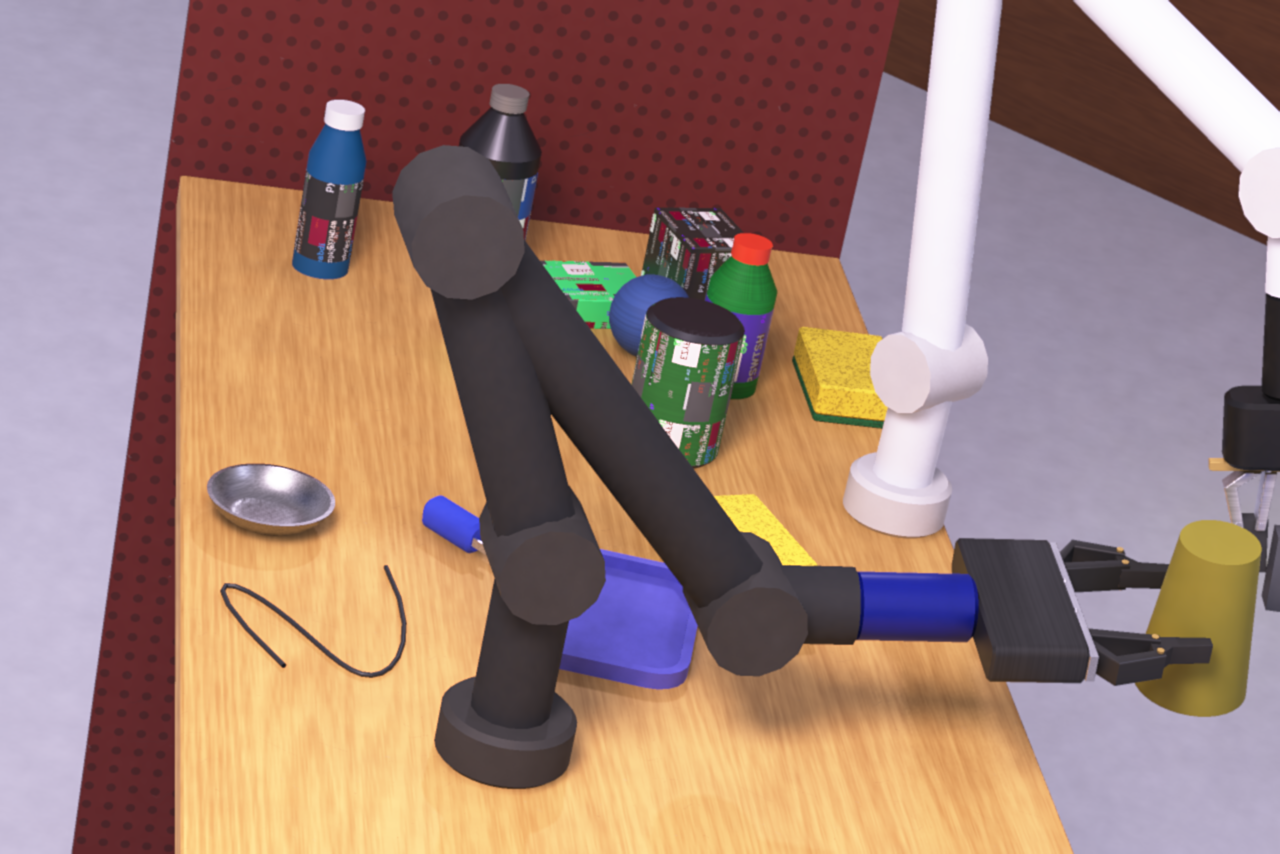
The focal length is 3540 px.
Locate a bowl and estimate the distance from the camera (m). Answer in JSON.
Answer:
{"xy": [270, 498], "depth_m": 2.460}

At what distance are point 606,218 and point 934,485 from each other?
0.556 meters

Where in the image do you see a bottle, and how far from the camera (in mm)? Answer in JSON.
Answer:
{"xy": [331, 194], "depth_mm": 2780}

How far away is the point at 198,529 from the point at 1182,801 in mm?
1997

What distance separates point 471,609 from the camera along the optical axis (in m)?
2.383

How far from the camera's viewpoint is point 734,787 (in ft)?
7.355

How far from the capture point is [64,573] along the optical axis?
4127 mm

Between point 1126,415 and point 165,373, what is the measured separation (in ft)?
7.559

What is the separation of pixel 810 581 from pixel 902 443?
36.5 cm

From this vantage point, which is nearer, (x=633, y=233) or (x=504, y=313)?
(x=504, y=313)

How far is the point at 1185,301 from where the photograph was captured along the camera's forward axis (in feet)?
18.102

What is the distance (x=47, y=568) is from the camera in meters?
4.129

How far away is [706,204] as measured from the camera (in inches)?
120.30

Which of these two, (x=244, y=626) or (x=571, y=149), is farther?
(x=571, y=149)

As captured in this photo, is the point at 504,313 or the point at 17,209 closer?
the point at 504,313

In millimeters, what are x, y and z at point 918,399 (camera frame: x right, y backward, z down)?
(200, -2543, -20)

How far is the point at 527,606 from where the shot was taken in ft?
7.006

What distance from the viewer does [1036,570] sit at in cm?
228.7

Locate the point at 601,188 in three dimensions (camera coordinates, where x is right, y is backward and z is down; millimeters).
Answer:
(-33, -3037, -204)
